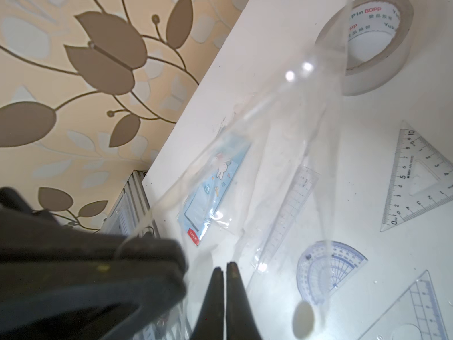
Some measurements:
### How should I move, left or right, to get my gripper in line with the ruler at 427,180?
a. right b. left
a

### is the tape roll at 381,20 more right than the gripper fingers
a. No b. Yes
b

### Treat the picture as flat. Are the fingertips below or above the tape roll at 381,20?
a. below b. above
a

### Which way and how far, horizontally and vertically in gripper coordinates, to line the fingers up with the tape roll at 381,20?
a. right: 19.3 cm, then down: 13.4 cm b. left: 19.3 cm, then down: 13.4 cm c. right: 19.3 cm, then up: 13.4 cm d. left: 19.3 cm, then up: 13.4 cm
c

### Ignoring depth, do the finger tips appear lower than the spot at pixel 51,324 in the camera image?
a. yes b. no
b

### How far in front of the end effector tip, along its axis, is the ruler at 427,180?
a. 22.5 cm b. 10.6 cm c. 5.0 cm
b

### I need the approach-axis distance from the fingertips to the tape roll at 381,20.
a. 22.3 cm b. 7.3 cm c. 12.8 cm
a

